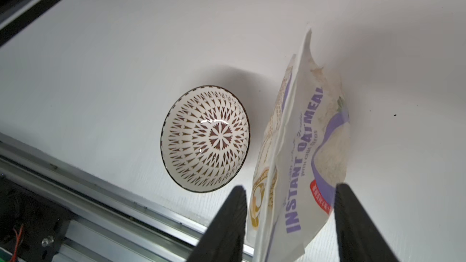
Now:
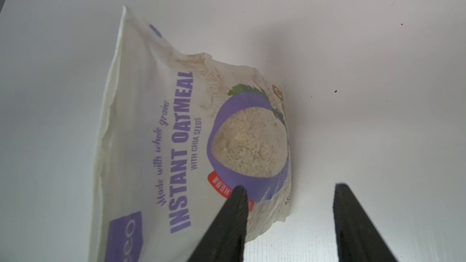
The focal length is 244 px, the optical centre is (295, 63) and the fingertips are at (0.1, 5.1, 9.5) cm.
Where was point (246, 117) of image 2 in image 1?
[341, 133]
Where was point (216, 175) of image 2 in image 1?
[315, 184]
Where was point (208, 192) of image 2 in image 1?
[309, 198]
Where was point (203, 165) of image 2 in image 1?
[308, 172]
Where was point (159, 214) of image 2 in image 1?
[281, 215]
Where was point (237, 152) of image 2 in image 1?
[326, 162]
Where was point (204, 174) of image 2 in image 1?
[308, 181]
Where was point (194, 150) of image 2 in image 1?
[305, 158]
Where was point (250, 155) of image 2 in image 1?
[333, 166]
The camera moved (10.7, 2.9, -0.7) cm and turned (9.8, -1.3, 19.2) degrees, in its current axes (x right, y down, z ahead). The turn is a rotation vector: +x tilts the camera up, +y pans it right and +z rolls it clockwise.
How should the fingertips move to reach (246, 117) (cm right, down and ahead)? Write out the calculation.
In image 1: (341, 133)
Lens distortion: small
With the camera's turn undone = (341, 133) rotated by (-9.8, 1.3, -19.2) degrees = (379, 159)
Parallax in x = 379 − 246 = 133 px
Pixels from centre = 379 − 295 = 84 px
Depth = (focal length × move right − pixels from centre × move ahead) / parallax = (244 × 10.7 − 84 × (-0.7)) / 133 = (2610.8 − (-58.8)) / 133 = 2669.6 / 133 = 20.1 cm
Right of the camera ≈ -4.0 cm
Down from the camera ≈ 4.2 cm
Offset = (right, down, depth) − fingertips = (-4.0, 4.2, 20.1) − (0.1, 5.1, 9.5) = (-4.1, -0.9, 10.6) cm
If I closed now, would that point be between the fingertips? no
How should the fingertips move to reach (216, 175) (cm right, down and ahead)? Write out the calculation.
In image 1: (315, 184)
Lens distortion: small
With the camera's turn undone = (315, 184) rotated by (-9.8, 1.3, -19.2) degrees = (373, 225)
Parallax in x = 373 − 216 = 157 px
Pixels from centre = 373 − 295 = 78 px
Depth = (focal length × move right − pixels from centre × move ahead) / parallax = (244 × 10.7 − 78 × (-0.7)) / 157 = (2610.8 − (-54.6)) / 157 = 2665.4 / 157 = 17.0 cm
Right of the camera ≈ -5.5 cm
Down from the camera ≈ 7.3 cm
Offset = (right, down, depth) − fingertips = (-5.5, 7.3, 17.0) − (0.1, 5.1, 9.5) = (-5.6, 2.2, 7.5) cm
If I closed now, would that point be between the fingertips? no
